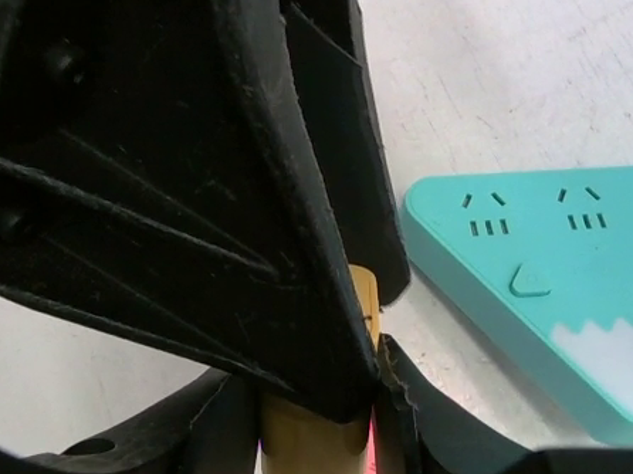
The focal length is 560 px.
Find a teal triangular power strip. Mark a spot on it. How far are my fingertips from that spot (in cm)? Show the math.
Where the fingertips would meet: pixel (317, 348), depth ~ 14.9 cm
Teal triangular power strip: pixel (585, 270), depth ~ 22.1 cm
Forward = object depth - fingertip depth = 22.1 - 14.9 = 7.2 cm
Right of the fingertips ~ 10.4 cm
Down from the fingertips ~ -2.3 cm
Straight-line distance = sqrt(forward**2 + right**2 + down**2) = sqrt(7.2**2 + 10.4**2 + (-2.3)**2) = 12.9 cm
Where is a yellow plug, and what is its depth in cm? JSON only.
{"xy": [310, 454], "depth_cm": 12.9}
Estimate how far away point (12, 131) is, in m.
0.080
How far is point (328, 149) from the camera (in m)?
0.140
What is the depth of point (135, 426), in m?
0.086
